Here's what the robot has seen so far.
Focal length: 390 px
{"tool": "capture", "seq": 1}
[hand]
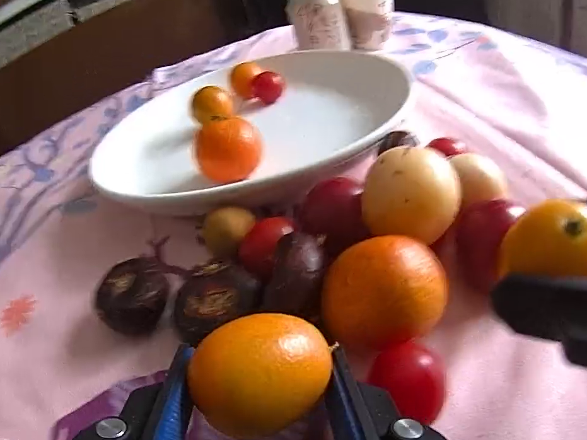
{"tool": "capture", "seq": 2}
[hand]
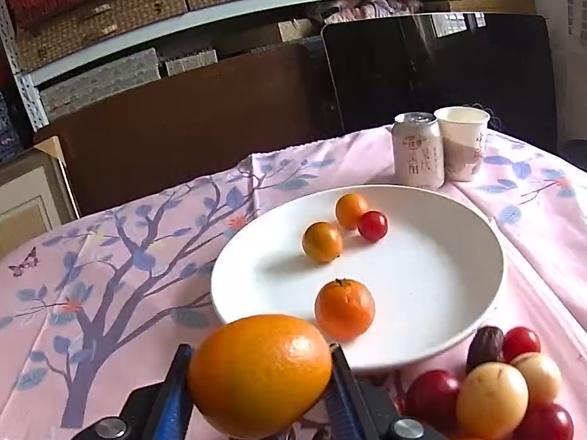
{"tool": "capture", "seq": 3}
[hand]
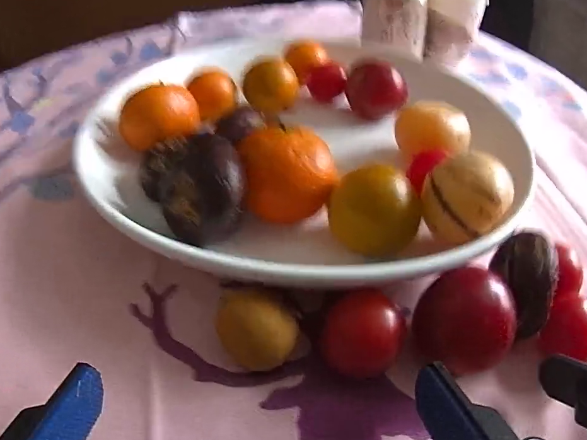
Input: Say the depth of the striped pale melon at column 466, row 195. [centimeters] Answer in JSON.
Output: {"result_cm": 12.4}
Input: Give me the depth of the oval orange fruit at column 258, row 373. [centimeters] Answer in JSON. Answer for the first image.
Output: {"result_cm": 9.3}
